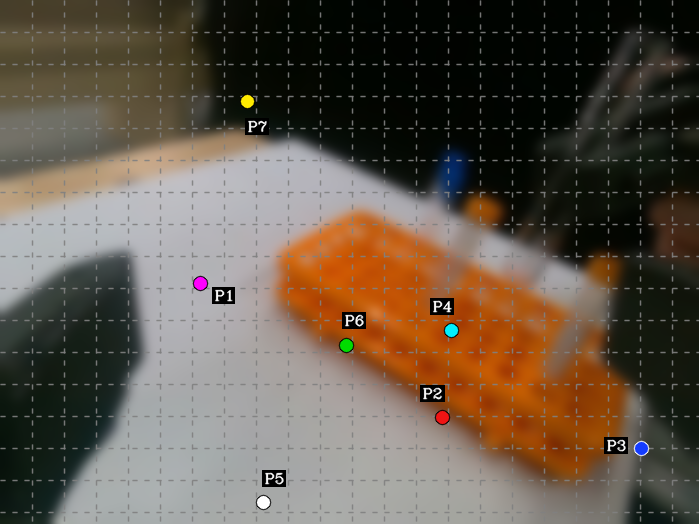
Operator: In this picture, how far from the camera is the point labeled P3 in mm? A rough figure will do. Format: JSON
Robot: {"answer_mm": 349}
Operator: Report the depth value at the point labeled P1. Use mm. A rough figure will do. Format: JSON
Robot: {"answer_mm": 387}
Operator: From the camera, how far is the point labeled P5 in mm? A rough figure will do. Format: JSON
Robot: {"answer_mm": 252}
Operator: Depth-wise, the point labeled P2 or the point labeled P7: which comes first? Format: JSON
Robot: {"answer": "point labeled P2"}
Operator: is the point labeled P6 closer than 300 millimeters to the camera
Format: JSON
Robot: {"answer": false}
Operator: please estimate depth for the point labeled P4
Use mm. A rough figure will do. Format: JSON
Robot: {"answer_mm": 329}
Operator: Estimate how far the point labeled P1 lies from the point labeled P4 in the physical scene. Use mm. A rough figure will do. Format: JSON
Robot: {"answer_mm": 199}
